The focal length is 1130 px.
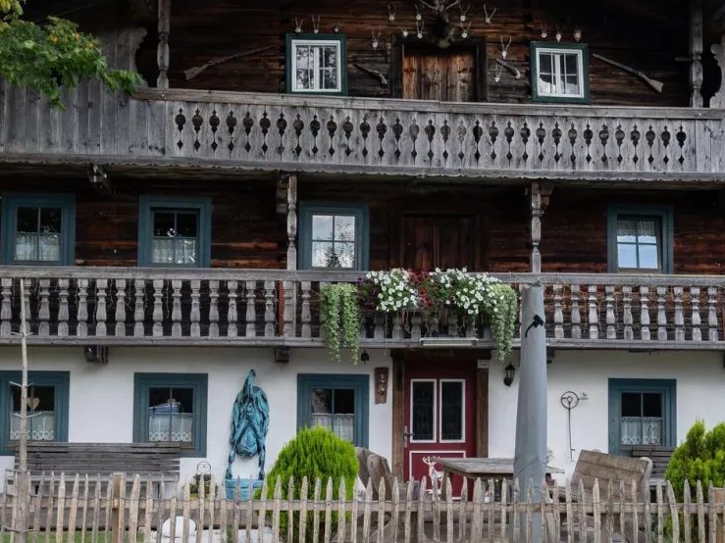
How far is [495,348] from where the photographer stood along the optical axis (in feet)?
54.4

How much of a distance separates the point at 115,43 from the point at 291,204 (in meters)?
3.54

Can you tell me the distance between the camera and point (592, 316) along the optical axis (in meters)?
16.9

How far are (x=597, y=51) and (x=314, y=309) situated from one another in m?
6.77

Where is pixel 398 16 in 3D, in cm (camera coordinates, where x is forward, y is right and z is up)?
(1880, 61, 422)

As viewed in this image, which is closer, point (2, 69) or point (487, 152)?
point (2, 69)

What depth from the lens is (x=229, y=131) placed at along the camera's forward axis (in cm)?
1691

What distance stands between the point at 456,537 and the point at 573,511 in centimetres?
235

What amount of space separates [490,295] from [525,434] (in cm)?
578

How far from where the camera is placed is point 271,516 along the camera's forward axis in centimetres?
955

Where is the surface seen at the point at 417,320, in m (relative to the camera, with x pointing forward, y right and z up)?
(16.73, 0.82, -0.74)

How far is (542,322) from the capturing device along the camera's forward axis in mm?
11145

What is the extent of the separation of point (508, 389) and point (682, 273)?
359cm

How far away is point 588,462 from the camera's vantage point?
45.8 ft

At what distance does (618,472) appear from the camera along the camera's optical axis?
42.2 feet

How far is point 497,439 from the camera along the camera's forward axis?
1775 centimetres

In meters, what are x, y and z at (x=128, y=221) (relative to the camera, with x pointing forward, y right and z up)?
(18.21, -3.73, 0.80)

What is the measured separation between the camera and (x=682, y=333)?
664 inches

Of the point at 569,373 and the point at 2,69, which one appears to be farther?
the point at 569,373

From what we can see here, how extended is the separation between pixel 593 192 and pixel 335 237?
4.32 metres

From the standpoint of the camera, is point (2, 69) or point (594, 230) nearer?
point (2, 69)
